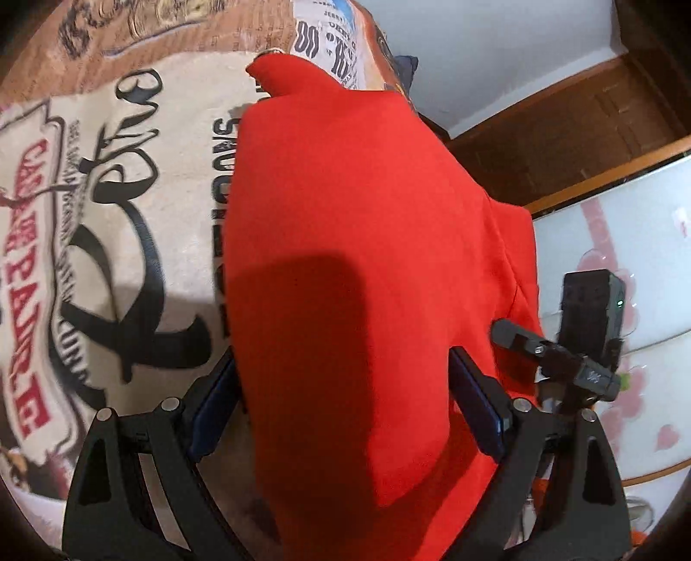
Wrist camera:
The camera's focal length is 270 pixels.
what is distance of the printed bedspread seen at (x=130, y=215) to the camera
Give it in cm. 8.5 cm
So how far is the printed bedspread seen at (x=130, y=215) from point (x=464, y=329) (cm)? 16.8 cm
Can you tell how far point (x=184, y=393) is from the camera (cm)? 8.2 cm
